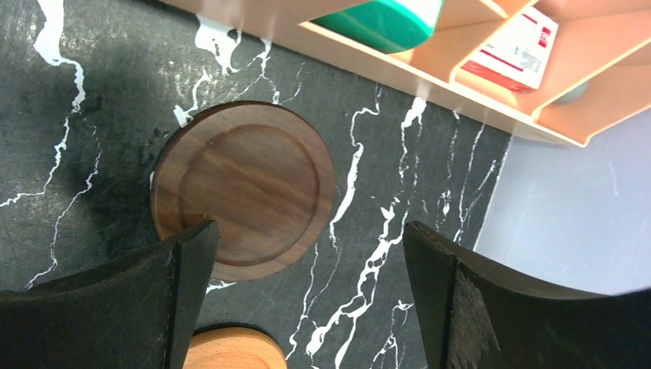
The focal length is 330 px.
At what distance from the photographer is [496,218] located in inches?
11.82

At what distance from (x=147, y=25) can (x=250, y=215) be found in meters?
0.090

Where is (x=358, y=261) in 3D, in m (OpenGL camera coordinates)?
(0.021, -0.048, -0.217)

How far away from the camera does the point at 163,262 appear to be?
9.9cm

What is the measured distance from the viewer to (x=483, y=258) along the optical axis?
99 mm

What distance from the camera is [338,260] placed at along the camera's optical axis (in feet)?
0.682

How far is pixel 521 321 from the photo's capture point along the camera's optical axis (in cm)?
6.2

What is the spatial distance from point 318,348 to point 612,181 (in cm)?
24.7

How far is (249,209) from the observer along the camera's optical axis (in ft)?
0.532

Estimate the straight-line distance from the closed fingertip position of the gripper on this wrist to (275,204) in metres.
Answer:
0.028

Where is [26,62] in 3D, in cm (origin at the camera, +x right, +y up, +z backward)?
(-10.2, 4.2, -11.2)

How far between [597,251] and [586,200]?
0.131ft

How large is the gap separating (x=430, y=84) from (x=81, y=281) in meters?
0.153

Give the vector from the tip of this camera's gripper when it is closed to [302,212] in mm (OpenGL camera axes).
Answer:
(-5, 4, -29)

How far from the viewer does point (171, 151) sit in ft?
0.447

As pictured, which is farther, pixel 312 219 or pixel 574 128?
pixel 574 128

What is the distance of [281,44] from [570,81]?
0.532ft

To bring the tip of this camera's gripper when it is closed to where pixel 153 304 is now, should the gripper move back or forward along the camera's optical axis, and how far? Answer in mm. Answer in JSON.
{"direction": "back", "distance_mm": 56}

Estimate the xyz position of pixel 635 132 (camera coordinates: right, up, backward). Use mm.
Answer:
(223, 40, -238)

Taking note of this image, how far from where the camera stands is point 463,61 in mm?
153

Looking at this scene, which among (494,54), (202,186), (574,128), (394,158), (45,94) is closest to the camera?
(45,94)

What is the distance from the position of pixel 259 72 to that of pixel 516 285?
0.429 ft

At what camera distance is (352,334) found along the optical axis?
23.3cm

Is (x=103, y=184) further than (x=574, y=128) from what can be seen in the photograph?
No

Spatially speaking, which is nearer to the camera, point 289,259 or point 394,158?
point 289,259

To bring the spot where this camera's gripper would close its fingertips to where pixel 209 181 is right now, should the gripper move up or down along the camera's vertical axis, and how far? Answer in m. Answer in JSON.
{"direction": "up", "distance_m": 0.020}

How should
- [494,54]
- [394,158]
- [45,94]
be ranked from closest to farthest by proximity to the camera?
1. [45,94]
2. [494,54]
3. [394,158]
